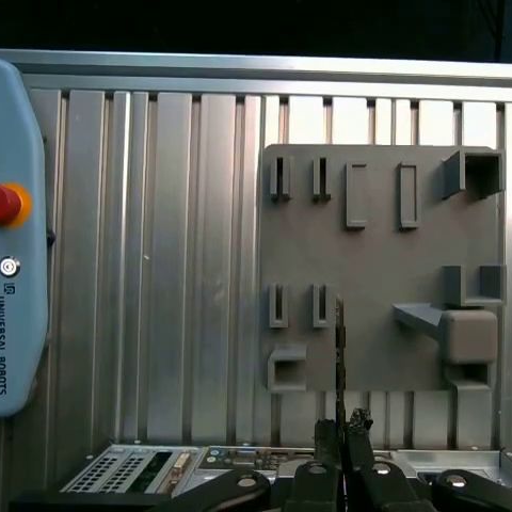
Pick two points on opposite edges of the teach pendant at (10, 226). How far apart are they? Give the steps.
Real size ≈ 28.3 cm
Edge pixels: (10, 64), (10, 415)
Size in pixels = 415 - 64 = 351 px
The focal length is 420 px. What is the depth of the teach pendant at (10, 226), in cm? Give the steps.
Depth = focal length · real size / size in pixels = 420 · 28.3 / 351 = 33.9 cm
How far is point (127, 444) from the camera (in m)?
0.361
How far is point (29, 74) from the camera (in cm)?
37.3
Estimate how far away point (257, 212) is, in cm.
37.3
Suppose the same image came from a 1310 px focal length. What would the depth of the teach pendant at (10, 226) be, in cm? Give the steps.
Depth = focal length · real size / size in pixels = 1310 · 28.3 / 351 = 105.6 cm
